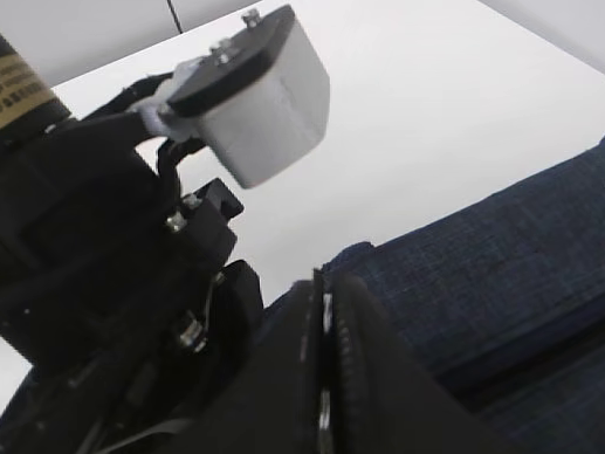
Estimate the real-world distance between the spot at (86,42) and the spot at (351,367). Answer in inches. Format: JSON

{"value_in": 28}

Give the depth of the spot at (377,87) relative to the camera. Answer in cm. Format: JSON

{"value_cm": 55}

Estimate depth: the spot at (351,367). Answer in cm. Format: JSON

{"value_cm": 8}

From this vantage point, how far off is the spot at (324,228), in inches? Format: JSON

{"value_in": 18}

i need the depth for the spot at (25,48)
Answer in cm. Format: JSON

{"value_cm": 67}

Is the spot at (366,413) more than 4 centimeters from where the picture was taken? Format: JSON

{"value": true}

